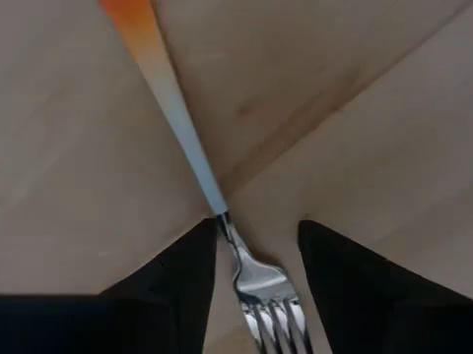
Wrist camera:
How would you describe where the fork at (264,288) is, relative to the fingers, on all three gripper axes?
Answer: Right by 0.1 cm, then down by 2.2 cm, then back by 0.1 cm
